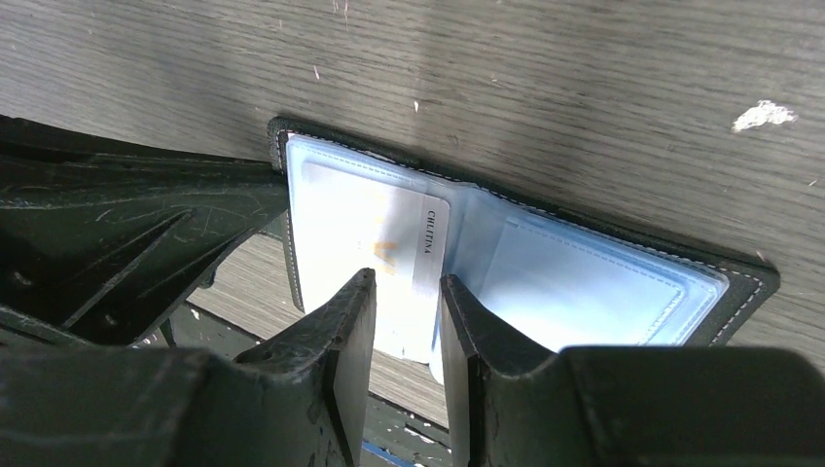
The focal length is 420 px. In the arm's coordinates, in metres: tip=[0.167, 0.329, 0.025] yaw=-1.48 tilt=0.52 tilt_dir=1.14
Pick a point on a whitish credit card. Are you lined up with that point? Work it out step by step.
Whitish credit card: pixel (369, 219)
Going straight down, the gripper lands at: (415, 271)
Error right in the picture: about -0.017 m
Error up in the picture: about 0.018 m
Picture right, in the arm's axes = (cos(yaw), sin(yaw)) = (cos(-1.48), sin(-1.48)) = (0.091, -0.996)
Picture up, in the arm's axes = (-sin(yaw), cos(yaw)) = (0.996, 0.091)
Move = error right * picture right + error up * picture up = -0.017 * (0.091, -0.996) + 0.018 * (0.996, 0.091) = (0.016, 0.019) m
Target = tip + move = (0.167, 0.329) + (0.016, 0.019) = (0.183, 0.348) m
Distance to move = sqrt(0.016^2 + 0.019^2) = 0.025 m
Lined up (within 0.02 m)? 0.025 >= 0.02, so no
